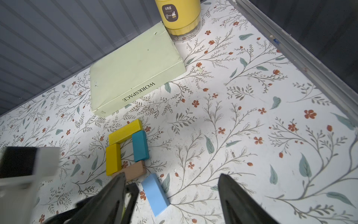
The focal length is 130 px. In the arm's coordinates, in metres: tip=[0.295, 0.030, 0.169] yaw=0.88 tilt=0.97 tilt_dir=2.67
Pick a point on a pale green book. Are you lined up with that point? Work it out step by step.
Pale green book: pixel (135, 65)
Spot straight below the gripper: (200, 180)
Error right in the picture ≈ -0.149 m
Error up in the picture ≈ 0.262 m
Picture right, in the arm's axes = (cos(yaw), sin(yaw)) = (cos(0.88), sin(0.88)) = (0.637, 0.771)
Picture up, in the arm's axes = (-sin(yaw), cos(yaw)) = (-0.771, 0.637)
Move = error right · picture right + error up · picture up = -0.149 · (0.637, 0.771) + 0.262 · (-0.771, 0.637) = (-0.297, 0.052) m
New position = tip + move = (0.295, 0.030) + (-0.297, 0.052) = (-0.002, 0.082) m
Distance to move = √((-0.297)² + 0.052²) = 0.302 m
Lined up (within 0.02 m)? 0.302 ≥ 0.02, so no
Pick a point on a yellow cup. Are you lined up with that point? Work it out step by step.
Yellow cup: pixel (178, 15)
Spot straight below the gripper: (200, 180)
Error right in the picture ≈ -0.014 m
Error up in the picture ≈ 0.345 m
Picture right, in the arm's axes = (cos(yaw), sin(yaw)) = (cos(0.88), sin(0.88)) = (0.637, 0.771)
Picture up, in the arm's axes = (-sin(yaw), cos(yaw)) = (-0.771, 0.637)
Move = error right · picture right + error up · picture up = -0.014 · (0.637, 0.771) + 0.345 · (-0.771, 0.637) = (-0.275, 0.209) m
New position = tip + move = (0.295, 0.030) + (-0.275, 0.209) = (0.020, 0.239) m
Distance to move = √((-0.275)² + 0.209²) = 0.345 m
Lined up (within 0.02 m)? 0.345 ≥ 0.02, so no
